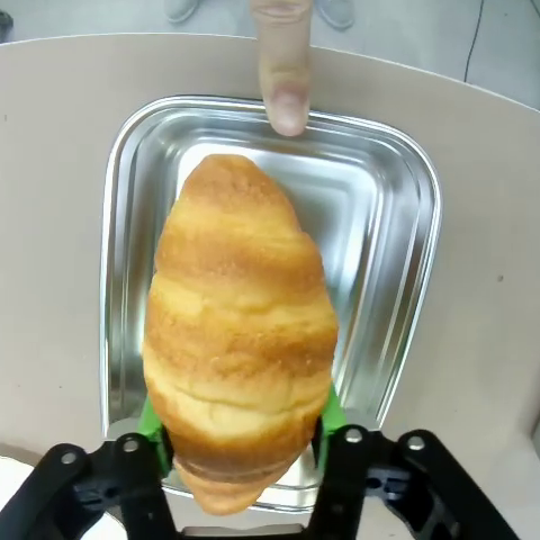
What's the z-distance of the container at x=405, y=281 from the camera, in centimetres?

15.3 centimetres.

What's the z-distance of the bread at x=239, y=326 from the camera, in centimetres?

10.0 centimetres.

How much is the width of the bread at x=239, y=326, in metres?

0.054 metres.

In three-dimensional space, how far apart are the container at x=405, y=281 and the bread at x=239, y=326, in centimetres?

8.8 centimetres.

